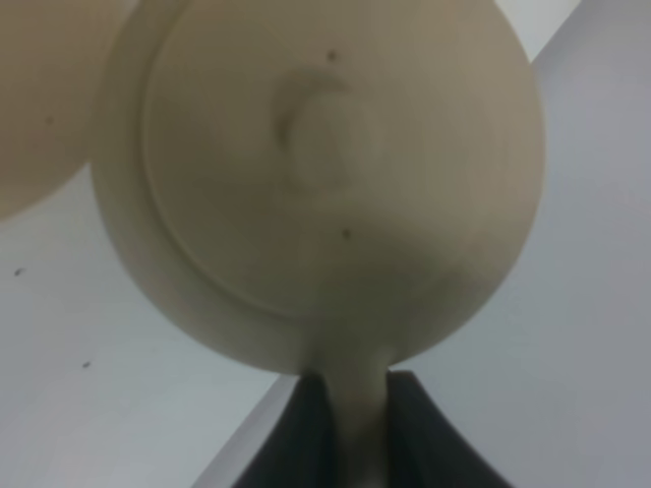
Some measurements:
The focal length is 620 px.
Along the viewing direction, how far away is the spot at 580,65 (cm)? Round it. Its depth is about 47 cm.
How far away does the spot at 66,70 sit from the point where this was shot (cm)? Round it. The spot at 66,70 sits about 19 cm away.
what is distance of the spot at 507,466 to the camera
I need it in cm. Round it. Estimated at 51 cm.
